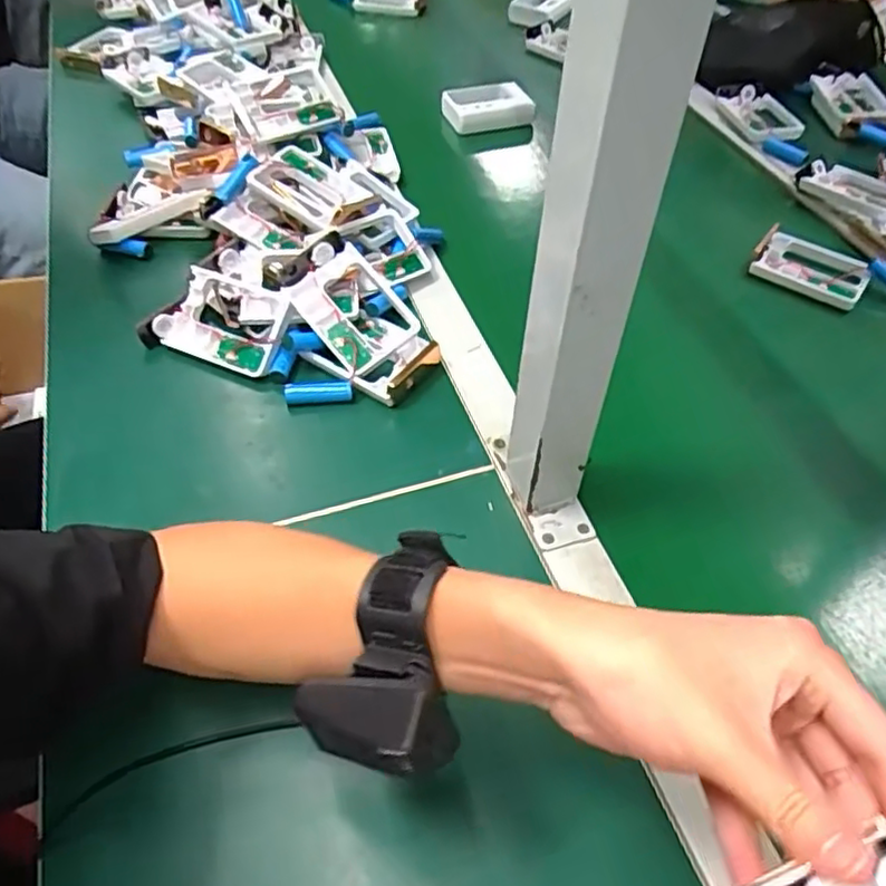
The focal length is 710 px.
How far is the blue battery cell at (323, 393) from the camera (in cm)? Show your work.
Edges: (283, 396), (354, 391)
Actual span: about 5.3 cm
Apparent span = sqrt((354 - 283)^2 + (396 - 391)^2) = 71 px
Distance from the camera = focal length * actual span / apparent span = 710 * 5.3 / 71 = 53.0 cm
